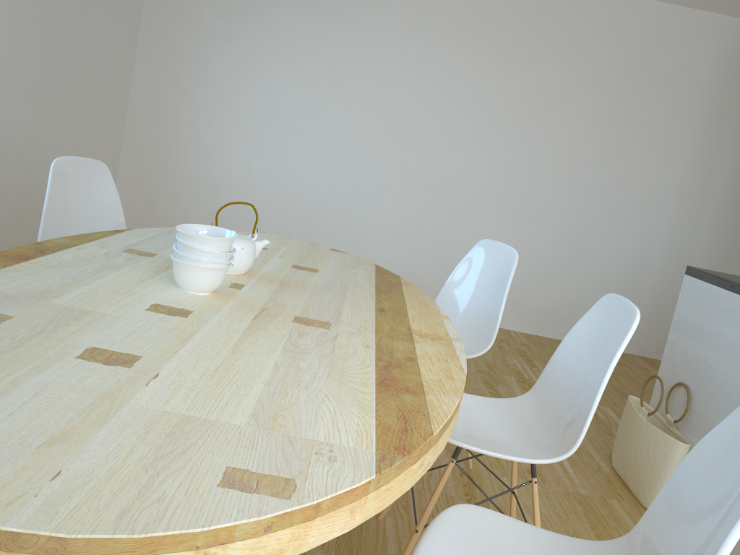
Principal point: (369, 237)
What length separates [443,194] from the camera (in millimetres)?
5015

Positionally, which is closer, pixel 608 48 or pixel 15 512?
pixel 15 512

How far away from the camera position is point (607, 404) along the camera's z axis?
375 centimetres

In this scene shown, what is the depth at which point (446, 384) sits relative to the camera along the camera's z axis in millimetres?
1287

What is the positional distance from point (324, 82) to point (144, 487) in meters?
4.44

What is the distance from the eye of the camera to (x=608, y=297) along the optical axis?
1863 mm

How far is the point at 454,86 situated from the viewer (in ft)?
16.1

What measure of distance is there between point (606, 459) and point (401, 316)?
5.68 feet

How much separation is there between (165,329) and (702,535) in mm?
1017

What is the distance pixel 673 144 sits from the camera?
4952 millimetres

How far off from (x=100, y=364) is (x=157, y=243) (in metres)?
1.10

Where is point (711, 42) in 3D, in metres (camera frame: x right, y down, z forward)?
(2.59, -1.47, 4.85)

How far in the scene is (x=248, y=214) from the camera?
504 centimetres

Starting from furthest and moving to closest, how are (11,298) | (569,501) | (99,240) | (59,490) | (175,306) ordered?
(569,501) → (99,240) → (175,306) → (11,298) → (59,490)

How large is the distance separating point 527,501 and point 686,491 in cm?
137

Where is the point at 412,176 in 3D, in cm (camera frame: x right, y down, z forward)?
(33, -47, 500)

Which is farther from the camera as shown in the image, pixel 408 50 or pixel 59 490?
pixel 408 50

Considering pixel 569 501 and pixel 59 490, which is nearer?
pixel 59 490

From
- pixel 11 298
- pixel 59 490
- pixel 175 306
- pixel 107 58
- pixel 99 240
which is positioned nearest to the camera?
pixel 59 490

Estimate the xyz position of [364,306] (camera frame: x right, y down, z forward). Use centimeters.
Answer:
(-2, 20, 180)

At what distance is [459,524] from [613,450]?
1893 mm

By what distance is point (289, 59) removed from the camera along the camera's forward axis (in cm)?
489

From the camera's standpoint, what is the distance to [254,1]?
191 inches
